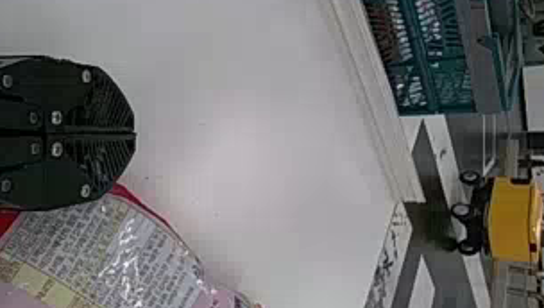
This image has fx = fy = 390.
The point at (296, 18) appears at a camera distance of 0.4 meters.
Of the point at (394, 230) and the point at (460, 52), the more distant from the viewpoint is the point at (394, 230).
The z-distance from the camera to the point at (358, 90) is 0.5 meters.
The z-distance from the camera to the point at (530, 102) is 9.3 meters.
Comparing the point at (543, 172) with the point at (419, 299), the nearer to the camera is the point at (419, 299).
